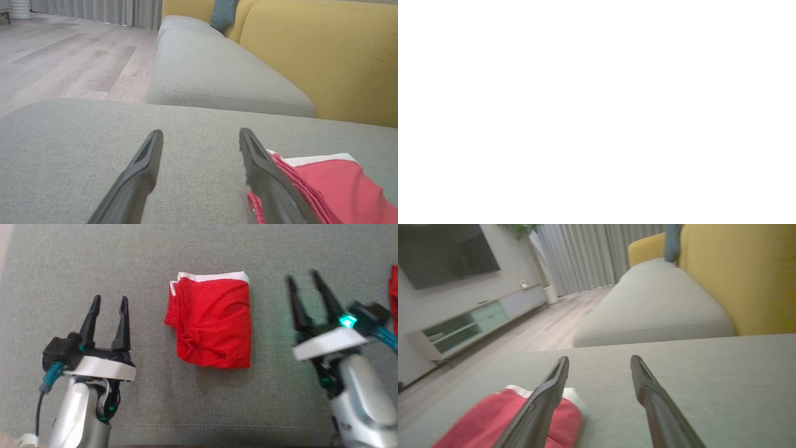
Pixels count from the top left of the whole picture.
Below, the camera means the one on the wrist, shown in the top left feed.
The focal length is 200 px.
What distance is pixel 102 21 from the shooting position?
3256 mm

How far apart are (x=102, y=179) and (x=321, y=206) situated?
0.213 m

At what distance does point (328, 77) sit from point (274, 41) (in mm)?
461

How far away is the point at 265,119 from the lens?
40.6 cm

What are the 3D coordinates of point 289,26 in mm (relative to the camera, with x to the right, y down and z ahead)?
(438, -414, 946)

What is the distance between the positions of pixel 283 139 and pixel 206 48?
2.356 ft

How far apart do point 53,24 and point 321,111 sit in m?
3.200

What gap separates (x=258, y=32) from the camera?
1.244m

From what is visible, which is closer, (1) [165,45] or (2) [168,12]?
(1) [165,45]

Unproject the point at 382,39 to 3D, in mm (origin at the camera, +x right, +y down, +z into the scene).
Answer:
(520, -207, 536)

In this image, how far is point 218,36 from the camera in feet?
4.771

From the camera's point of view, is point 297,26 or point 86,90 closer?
point 297,26

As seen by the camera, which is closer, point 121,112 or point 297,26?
point 121,112

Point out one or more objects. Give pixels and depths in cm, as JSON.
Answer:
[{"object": "teal pillow", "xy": [227, 1], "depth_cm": 169.9}, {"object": "garment", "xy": [348, 202], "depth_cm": 16.4}]

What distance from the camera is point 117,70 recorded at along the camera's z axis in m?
1.509

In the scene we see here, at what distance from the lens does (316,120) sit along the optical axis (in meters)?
0.452

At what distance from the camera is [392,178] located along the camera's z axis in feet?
0.945

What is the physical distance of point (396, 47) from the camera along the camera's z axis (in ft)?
1.713
